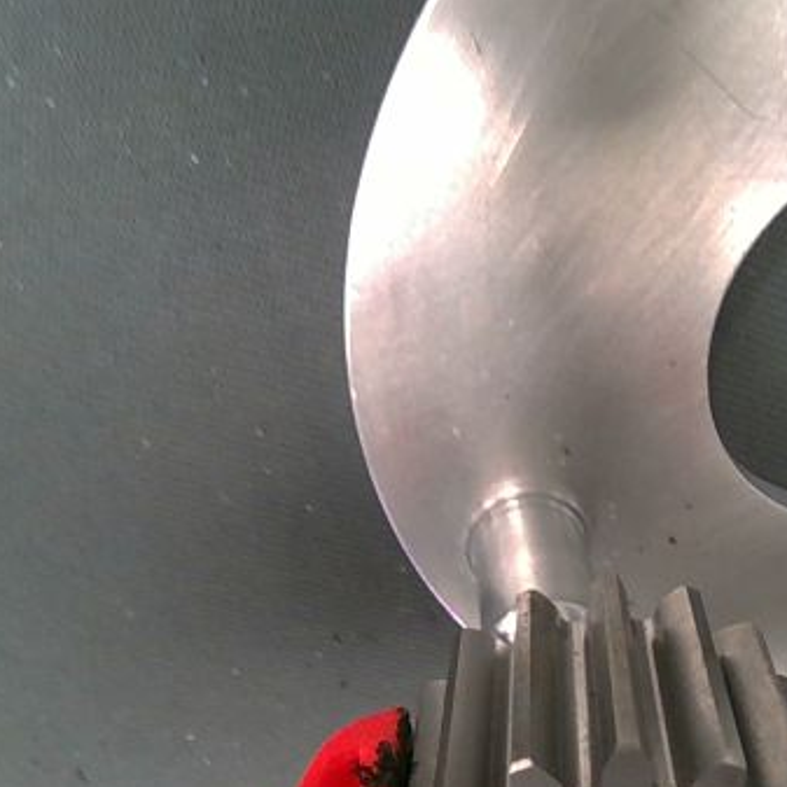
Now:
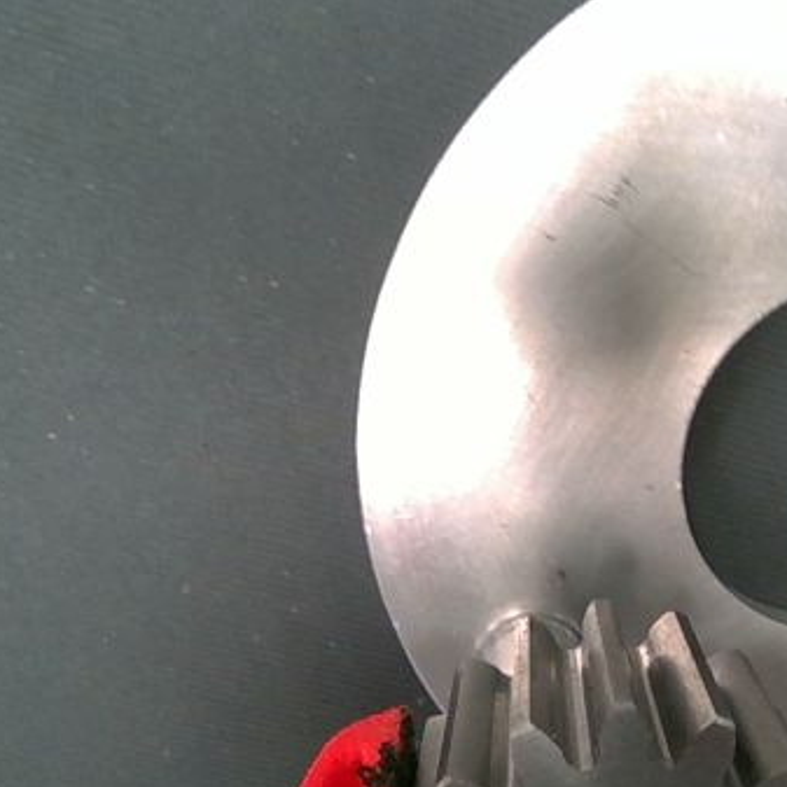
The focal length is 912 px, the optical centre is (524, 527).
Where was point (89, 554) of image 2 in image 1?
[33, 402]
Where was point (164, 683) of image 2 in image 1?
[125, 542]
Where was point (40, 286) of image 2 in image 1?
out of view
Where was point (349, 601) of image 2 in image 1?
[329, 464]
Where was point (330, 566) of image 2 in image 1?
[309, 426]
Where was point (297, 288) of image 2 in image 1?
[272, 97]
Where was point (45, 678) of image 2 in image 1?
out of view
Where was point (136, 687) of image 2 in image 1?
[94, 546]
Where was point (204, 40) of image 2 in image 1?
out of view
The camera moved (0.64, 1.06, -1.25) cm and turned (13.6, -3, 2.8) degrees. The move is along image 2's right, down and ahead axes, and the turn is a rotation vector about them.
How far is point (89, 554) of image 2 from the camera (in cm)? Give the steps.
Same point in image 1: (33, 402)
Lens distortion: small
With the camera's turn undone = (33, 402) rotated by (-13.6, 3, -2.8) degrees = (93, 642)
Parallax in y = 642 - 554 = 88 px
Pixels from centre = 642 - 527 = 115 px
Depth = (focal length * move down - pixels from centre * move ahead) / parallax = (912 * 1.06 - 115 * (-1.25)) / 88 = (966.72 - (-143.75)) / 88 = 1110.47 / 88 = 12.6 cm
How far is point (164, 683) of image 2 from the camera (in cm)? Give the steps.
Same point in image 1: (125, 542)
Lens distortion: small
With the camera's turn undone = (125, 542) rotated by (-13.6, 3, -2.8) degrees = (175, 780)
Parallax in y = 780 - 683 = 97 px
Pixels from centre = 780 - 527 = 253 px
Depth = (focal length * move down - pixels from centre * move ahead) / parallax = (912 * 1.06 - 253 * (-1.25)) / 97 = (966.72 - (-316.25)) / 97 = 1282.97 / 97 = 13.2 cm
